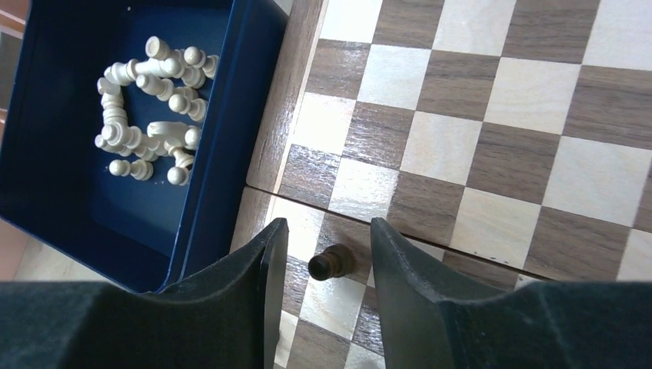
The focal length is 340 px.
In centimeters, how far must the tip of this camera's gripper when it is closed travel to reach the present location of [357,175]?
3.2

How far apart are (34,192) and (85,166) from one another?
0.04 m

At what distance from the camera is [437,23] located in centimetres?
15.7

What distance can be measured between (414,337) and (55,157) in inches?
12.31

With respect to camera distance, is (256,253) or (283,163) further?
(283,163)

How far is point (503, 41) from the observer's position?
0.15 meters

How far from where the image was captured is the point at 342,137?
0.17 m

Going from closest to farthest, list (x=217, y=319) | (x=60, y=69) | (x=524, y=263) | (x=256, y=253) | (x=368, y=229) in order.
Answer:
(x=217, y=319), (x=256, y=253), (x=524, y=263), (x=368, y=229), (x=60, y=69)

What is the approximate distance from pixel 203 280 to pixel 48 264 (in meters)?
0.33

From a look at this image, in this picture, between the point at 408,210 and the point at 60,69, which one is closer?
the point at 408,210

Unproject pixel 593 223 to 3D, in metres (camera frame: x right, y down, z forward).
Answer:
(0.103, 0.013, 0.130)

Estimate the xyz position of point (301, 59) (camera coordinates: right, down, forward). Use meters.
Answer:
(-0.017, -0.072, 0.184)

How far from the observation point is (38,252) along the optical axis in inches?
12.28

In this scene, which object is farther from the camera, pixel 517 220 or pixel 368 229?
pixel 368 229

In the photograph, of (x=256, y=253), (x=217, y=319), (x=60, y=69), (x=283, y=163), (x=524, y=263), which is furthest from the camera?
(x=60, y=69)

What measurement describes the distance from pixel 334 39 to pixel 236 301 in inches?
5.89

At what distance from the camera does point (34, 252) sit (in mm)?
315

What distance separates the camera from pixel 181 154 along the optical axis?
0.758ft

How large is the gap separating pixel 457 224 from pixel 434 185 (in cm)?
2.0

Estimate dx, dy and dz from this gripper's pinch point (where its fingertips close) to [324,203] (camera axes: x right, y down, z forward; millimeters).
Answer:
(-3, -8, 24)

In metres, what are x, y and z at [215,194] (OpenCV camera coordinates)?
(-0.062, 0.003, 0.179)

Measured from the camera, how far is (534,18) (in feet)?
0.47

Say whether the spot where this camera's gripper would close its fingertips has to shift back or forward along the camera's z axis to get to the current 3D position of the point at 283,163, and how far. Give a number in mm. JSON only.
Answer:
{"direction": "forward", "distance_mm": 35}

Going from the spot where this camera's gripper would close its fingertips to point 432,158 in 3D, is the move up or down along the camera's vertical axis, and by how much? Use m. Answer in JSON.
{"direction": "up", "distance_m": 0.030}

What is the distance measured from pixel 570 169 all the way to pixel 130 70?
0.911ft

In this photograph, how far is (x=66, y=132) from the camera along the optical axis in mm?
268

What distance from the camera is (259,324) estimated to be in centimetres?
9.5
